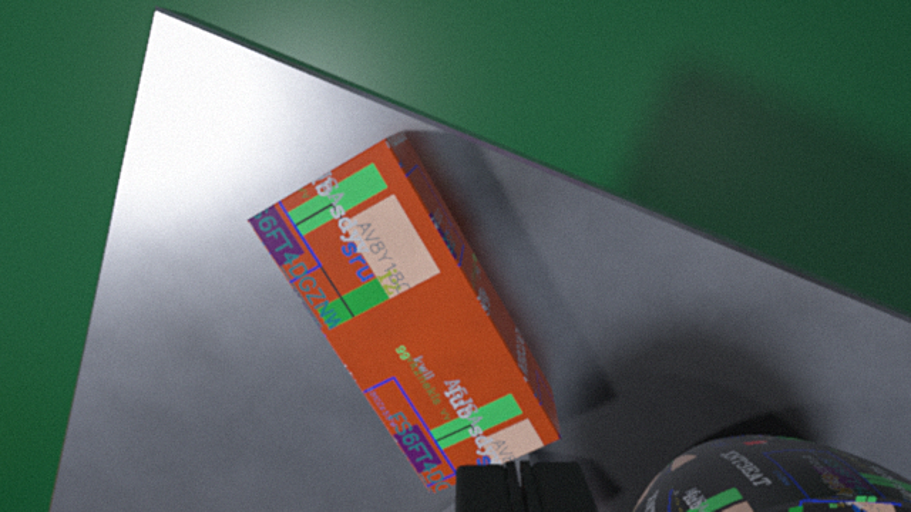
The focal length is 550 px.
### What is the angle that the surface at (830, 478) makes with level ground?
Roughly 85°

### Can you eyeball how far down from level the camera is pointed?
Roughly 73°

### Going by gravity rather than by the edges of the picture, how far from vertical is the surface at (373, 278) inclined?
Roughly 90°

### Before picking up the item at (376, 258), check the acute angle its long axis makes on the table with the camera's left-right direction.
Roughly 60°

